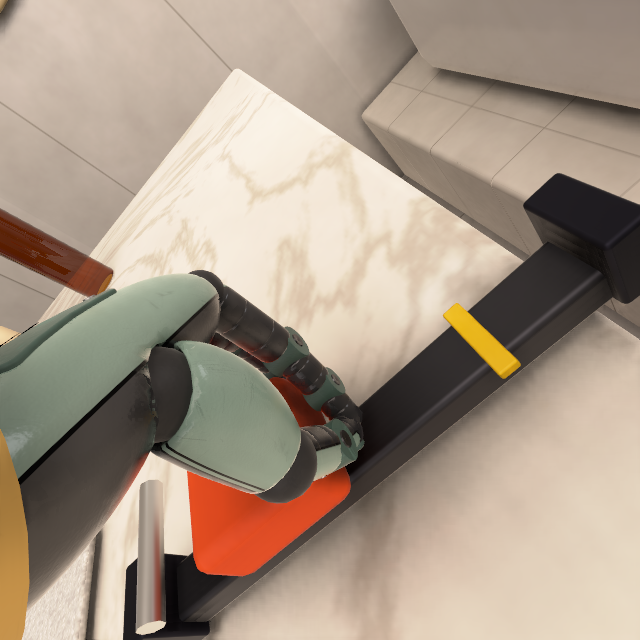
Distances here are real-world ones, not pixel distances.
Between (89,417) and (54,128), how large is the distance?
68.47 inches

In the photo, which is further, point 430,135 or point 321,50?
point 321,50

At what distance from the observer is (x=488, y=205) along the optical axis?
3.922ft

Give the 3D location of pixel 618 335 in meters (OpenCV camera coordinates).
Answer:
(0.105, 0.005, 0.141)

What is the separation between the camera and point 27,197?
1484 millimetres

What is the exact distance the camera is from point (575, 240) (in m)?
0.126

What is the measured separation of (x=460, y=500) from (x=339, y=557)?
0.195 feet

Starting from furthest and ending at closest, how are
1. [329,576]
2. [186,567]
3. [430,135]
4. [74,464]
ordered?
[430,135] → [186,567] → [329,576] → [74,464]

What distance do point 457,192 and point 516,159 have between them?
0.366m

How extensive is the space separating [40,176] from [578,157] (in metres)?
1.701

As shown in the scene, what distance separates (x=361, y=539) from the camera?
0.167 metres

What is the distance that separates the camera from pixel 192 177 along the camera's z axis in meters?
0.613

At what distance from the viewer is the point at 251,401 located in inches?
3.23

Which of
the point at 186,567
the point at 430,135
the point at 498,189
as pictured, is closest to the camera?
the point at 186,567

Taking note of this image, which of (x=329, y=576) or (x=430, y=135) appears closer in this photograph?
(x=329, y=576)

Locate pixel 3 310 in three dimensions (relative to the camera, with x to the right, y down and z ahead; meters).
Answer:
(-1.344, -0.040, 1.697)

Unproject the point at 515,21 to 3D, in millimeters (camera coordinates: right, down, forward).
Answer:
(425, -648, 868)

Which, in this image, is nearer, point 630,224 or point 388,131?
point 630,224

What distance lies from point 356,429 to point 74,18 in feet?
5.466

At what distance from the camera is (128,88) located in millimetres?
1389

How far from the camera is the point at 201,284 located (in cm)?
10.7

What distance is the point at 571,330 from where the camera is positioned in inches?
5.64

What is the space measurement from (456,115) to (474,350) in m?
1.327
